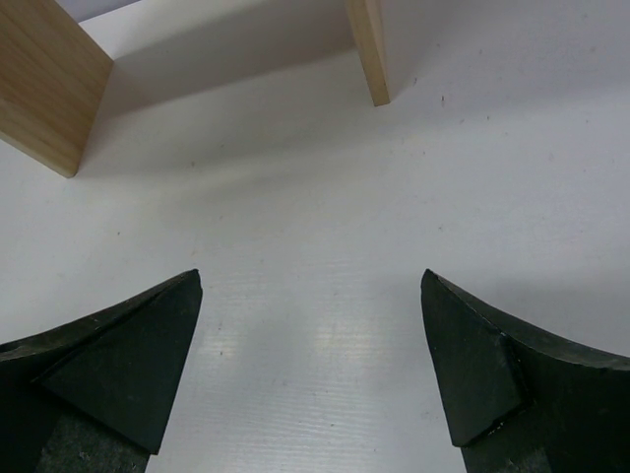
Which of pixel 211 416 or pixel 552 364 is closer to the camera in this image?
pixel 552 364

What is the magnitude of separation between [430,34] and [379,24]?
64 mm

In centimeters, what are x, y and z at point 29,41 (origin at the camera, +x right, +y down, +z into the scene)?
(-33.2, -21.7, 43.2)

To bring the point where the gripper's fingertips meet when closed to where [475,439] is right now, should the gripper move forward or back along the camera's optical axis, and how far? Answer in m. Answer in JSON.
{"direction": "back", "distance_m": 0.055}

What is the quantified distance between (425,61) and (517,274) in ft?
0.72

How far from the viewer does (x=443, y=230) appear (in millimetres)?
290

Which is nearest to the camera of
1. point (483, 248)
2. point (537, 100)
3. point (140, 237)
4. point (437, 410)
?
point (437, 410)

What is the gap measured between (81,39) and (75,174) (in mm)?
185

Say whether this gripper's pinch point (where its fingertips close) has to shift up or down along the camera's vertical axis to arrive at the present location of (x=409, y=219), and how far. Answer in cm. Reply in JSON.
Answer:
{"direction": "up", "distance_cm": 3.0}

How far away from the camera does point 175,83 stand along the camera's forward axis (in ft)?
1.57

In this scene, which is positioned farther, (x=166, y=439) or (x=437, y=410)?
(x=166, y=439)

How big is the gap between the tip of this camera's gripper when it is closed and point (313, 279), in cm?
16.0

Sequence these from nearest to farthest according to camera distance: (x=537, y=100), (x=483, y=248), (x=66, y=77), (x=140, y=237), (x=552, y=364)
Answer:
(x=552, y=364) < (x=483, y=248) < (x=537, y=100) < (x=140, y=237) < (x=66, y=77)

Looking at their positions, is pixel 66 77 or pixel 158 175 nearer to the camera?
pixel 158 175

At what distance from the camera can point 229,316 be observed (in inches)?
12.56

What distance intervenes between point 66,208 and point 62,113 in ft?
0.38

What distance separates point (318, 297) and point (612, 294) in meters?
0.20

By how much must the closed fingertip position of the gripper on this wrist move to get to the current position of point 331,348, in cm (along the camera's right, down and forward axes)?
(1.1, 6.4, 13.2)

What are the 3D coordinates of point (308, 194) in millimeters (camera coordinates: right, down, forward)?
(-13, -35, 344)

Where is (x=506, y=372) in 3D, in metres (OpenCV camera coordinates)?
(0.037, 0.028, 0.078)

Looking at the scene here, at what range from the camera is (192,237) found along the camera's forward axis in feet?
1.21

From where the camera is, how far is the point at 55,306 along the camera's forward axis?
1.276ft

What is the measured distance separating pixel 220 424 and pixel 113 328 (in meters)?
0.23

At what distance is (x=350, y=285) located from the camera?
29.6cm

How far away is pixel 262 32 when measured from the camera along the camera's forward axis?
0.47 meters

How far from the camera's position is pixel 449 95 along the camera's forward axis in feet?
1.11

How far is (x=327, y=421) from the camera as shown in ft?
0.86
